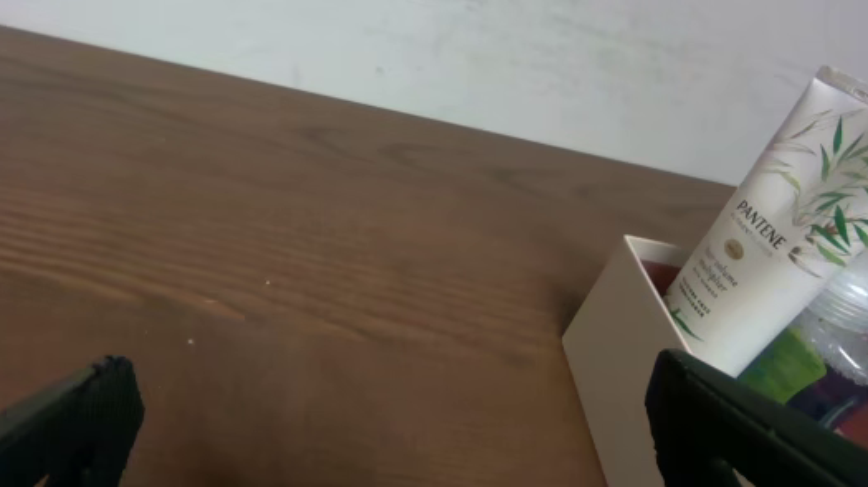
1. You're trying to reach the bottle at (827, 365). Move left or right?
right
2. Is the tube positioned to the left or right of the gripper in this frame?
right
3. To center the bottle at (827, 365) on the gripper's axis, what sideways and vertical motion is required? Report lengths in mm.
right: 214, then down: 115
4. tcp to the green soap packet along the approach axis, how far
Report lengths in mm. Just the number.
130
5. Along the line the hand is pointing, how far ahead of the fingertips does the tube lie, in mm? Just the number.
132
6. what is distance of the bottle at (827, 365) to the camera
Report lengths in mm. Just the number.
254
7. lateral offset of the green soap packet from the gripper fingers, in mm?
right: 204
